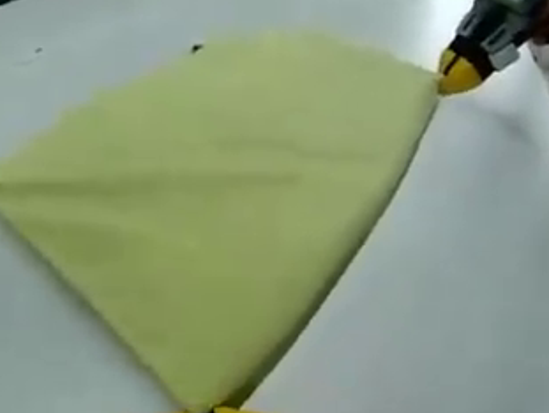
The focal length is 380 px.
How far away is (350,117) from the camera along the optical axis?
278mm

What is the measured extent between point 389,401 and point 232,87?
245 millimetres

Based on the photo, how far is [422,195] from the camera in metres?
0.227

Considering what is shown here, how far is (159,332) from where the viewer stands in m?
0.133

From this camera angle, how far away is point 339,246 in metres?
0.183

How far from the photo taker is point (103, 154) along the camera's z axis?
210 millimetres

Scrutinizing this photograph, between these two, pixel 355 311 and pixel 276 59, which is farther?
pixel 276 59

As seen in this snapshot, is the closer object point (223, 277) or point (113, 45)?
point (223, 277)

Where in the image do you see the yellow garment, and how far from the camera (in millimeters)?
(212, 184), 197 millimeters

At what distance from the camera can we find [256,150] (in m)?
0.221

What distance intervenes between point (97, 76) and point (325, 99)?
0.676ft

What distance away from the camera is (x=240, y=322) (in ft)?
0.464

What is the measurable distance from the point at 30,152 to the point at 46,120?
51 mm

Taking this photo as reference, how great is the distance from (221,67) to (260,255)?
0.211 meters

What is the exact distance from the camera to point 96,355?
0.128 meters

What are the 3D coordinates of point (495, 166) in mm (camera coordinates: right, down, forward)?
(186, -37, 272)

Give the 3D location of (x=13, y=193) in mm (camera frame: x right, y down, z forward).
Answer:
(-152, -11, 182)

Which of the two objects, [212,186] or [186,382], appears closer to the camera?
[186,382]
